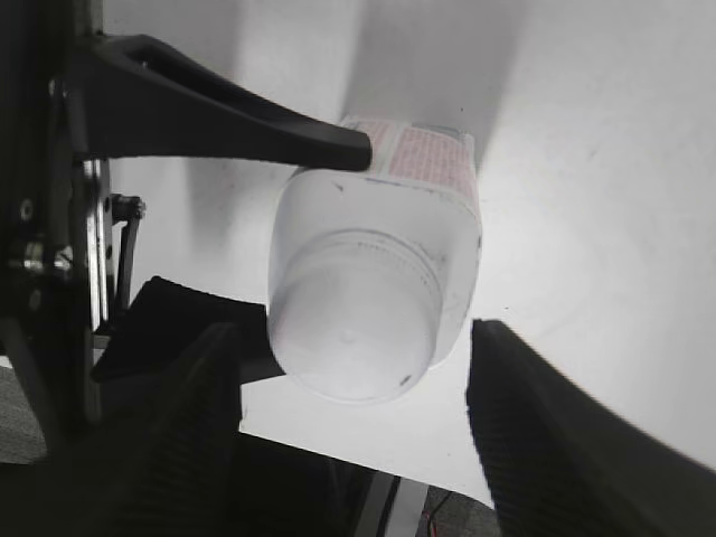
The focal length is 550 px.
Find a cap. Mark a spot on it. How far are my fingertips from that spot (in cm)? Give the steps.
Where the fingertips would meet: pixel (355, 363), depth ≈ 12.1 cm
Cap: pixel (352, 337), depth ≈ 11.9 cm
Forward = object depth - fingertip depth = 11.9 - 12.1 = -0.2 cm
Right of the fingertips ≈ 0.0 cm
Down from the fingertips ≈ -0.6 cm
Straight-line distance = √(forward² + right² + down²) = √((-0.2)² + 0.0² + (-0.6)²) = 0.6 cm
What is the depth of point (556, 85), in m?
0.204
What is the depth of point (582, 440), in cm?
7.5
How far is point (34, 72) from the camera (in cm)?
12.3
